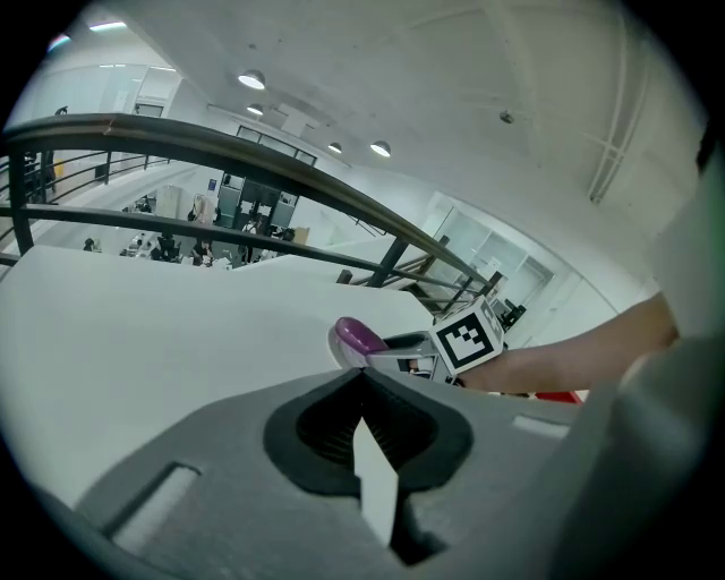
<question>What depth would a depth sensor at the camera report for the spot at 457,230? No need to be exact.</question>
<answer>539 cm</answer>
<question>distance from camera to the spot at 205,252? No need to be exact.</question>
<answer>362 cm</answer>
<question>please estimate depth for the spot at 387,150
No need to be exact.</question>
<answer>374 cm</answer>
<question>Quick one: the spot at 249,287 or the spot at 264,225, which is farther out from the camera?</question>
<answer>the spot at 264,225</answer>
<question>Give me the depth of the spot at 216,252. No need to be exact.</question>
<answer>400 cm</answer>
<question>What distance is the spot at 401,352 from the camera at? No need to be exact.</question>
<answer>24 cm</answer>
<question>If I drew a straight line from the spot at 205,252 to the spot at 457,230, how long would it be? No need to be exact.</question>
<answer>783 cm</answer>
